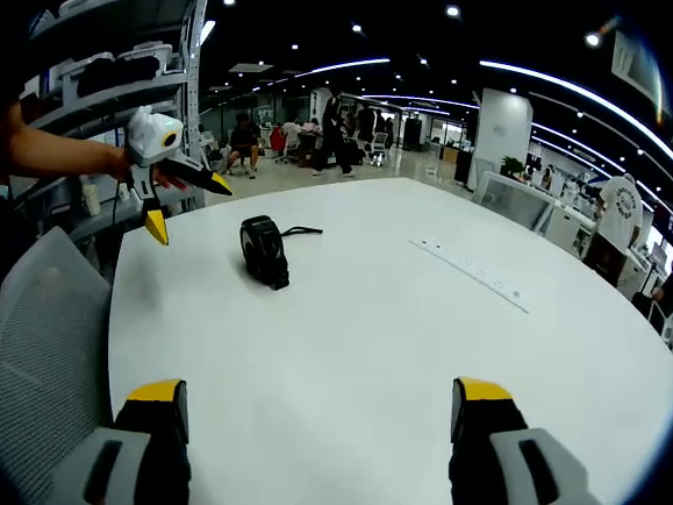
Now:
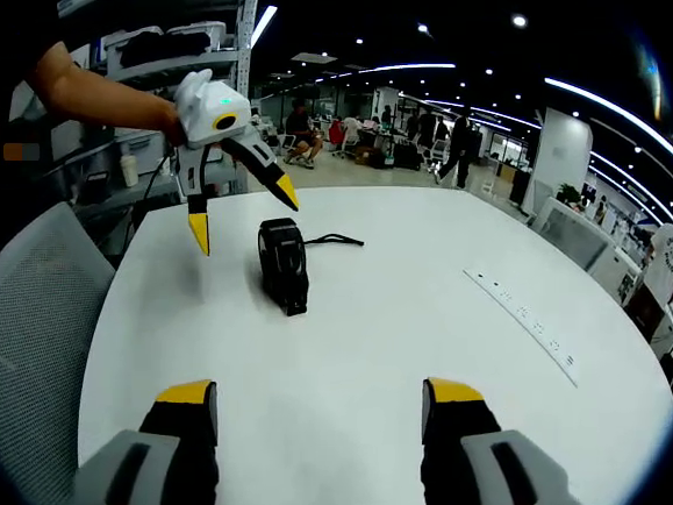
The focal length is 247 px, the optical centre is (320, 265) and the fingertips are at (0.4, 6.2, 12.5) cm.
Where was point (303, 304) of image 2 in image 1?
[286, 279]
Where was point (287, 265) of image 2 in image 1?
[271, 249]
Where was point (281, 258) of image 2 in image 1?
[265, 245]
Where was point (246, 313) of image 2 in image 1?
[238, 296]
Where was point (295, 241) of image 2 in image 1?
[273, 230]
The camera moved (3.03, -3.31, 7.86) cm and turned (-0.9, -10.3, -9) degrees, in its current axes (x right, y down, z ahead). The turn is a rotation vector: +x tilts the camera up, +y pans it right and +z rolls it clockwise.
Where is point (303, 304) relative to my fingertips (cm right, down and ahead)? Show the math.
Match in image 1: (286, 279)
Lens distortion: small
Without the rotation = (286, 279) rotated by (0.9, 10.3, 9) degrees = (329, 273)
Shift in y = 273 - 304 = -31 px
Pixels from centre = 273 - 265 = 8 px
Depth = (focal length * move down - pixels from centre * move ahead) / shift = (247 * (-3.31) - 8 * 7.86) / (-31) = (-817.57 - 62.88) / (-31) = -880.45 / (-31) = 28.4 cm
Right of the camera = (x - centre x) * depth / focal length = (303 - 320) * 28.4 / 247 = -2.0 cm
Down from the camera = (y - centre y) * depth / focal length = (304 - 265) * 28.4 / 247 = 4.5 cm
Offset = (right, down, depth) - fingertips = (-2.0, 4.5, 28.4) - (0.4, 6.2, 12.5) = (-2.4, -1.7, 15.9) cm
Between the fingers? no
